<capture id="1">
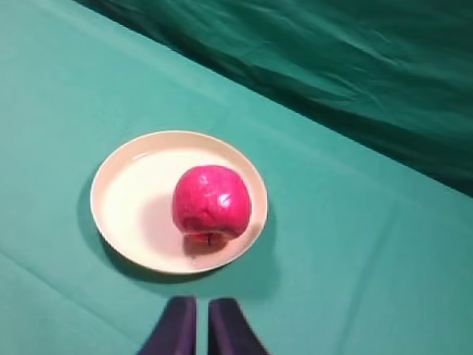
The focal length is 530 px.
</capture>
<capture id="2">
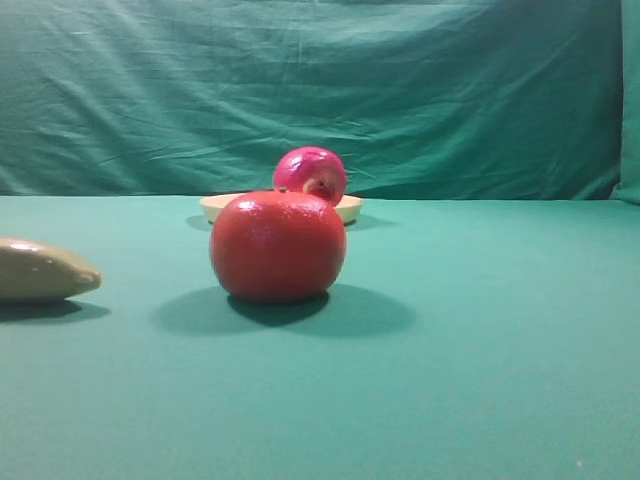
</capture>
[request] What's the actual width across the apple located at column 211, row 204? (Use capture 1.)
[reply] Roughly 73 mm.
